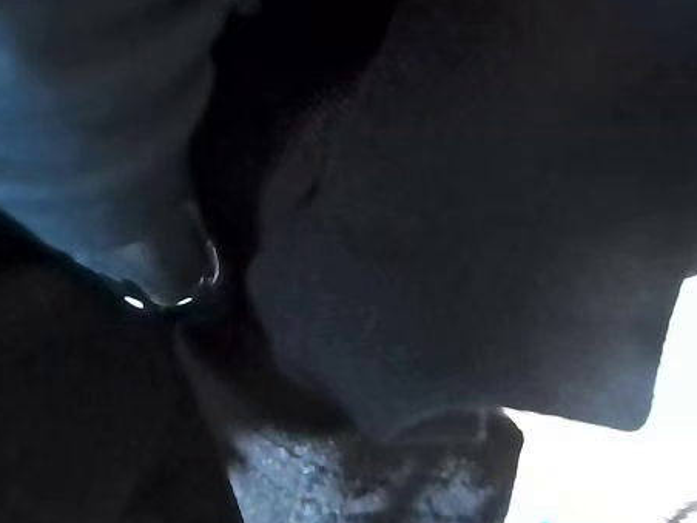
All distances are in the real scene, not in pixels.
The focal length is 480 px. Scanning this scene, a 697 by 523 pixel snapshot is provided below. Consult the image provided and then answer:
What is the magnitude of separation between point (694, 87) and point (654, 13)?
12mm

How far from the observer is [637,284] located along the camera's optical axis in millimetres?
94

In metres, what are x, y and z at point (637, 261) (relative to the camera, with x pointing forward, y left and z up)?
(0.093, -0.050, 0.000)

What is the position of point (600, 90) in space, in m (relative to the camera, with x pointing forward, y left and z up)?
(0.085, -0.041, 0.028)

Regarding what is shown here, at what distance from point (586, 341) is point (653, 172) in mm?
32

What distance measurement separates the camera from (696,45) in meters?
0.075

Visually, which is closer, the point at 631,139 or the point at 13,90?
the point at 13,90

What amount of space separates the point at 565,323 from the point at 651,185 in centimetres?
2.8

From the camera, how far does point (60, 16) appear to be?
5.1 centimetres

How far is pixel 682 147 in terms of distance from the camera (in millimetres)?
90

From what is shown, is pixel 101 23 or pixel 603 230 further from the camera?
pixel 603 230

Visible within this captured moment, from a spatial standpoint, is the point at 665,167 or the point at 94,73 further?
the point at 665,167

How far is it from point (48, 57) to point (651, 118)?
9.2cm

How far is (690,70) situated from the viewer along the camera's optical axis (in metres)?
0.076

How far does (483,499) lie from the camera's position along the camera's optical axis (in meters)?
0.107

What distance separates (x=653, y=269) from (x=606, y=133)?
25 millimetres

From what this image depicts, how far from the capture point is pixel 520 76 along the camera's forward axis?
8.4 centimetres

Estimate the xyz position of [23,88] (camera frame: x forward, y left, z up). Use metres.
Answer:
(0.055, 0.040, 0.021)

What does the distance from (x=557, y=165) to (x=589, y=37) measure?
2.1 centimetres

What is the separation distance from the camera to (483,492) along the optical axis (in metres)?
0.105

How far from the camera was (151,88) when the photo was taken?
63mm
